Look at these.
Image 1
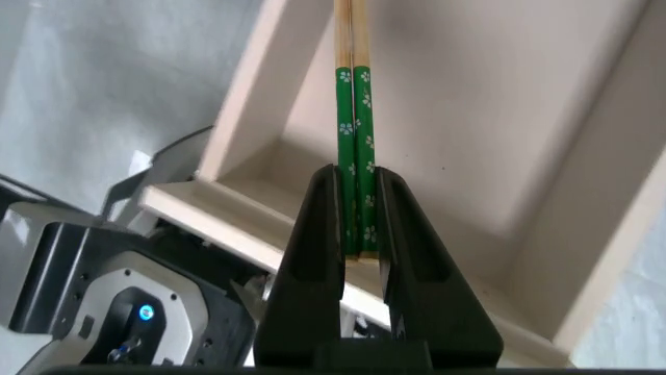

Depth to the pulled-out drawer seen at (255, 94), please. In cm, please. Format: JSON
{"estimate_cm": 31.0}
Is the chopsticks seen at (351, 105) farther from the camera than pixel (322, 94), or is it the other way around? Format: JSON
{"estimate": "pixel (322, 94)"}
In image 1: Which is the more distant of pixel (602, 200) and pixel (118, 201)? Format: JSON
{"estimate": "pixel (118, 201)"}
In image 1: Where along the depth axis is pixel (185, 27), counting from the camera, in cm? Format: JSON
{"estimate_cm": 83.7}
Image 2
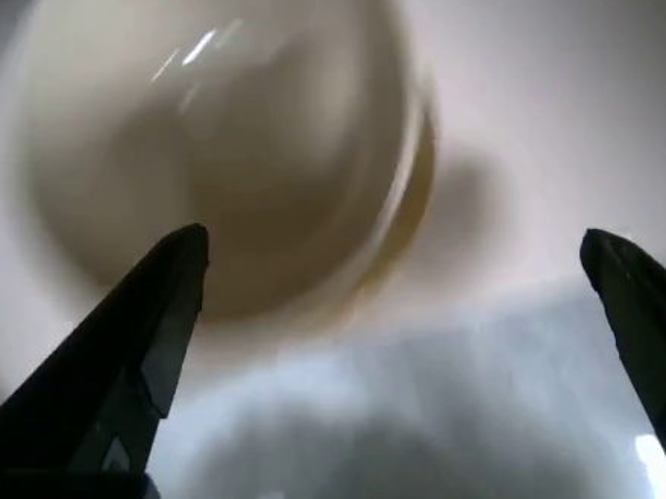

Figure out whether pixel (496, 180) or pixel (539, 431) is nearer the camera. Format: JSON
{"estimate": "pixel (496, 180)"}
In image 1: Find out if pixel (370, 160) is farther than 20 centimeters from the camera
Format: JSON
{"estimate": false}
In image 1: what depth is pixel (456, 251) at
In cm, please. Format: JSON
{"estimate_cm": 42.4}
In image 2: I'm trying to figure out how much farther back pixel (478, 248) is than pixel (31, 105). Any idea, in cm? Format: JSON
{"estimate_cm": 16.6}
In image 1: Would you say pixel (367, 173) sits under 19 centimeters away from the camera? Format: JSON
{"estimate": true}
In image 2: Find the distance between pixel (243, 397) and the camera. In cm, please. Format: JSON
{"estimate_cm": 68.8}
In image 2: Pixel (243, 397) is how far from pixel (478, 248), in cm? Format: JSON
{"estimate_cm": 39.7}
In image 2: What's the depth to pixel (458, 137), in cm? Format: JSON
{"estimate_cm": 47.9}
